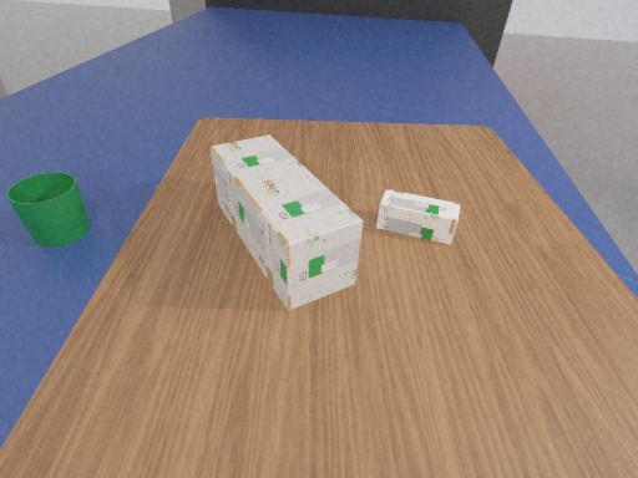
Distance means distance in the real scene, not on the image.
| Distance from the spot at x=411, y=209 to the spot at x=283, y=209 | 4 inches |
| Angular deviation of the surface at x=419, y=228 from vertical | 0 degrees |
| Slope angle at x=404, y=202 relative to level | 2 degrees |
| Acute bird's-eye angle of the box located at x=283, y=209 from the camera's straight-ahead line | 31 degrees |
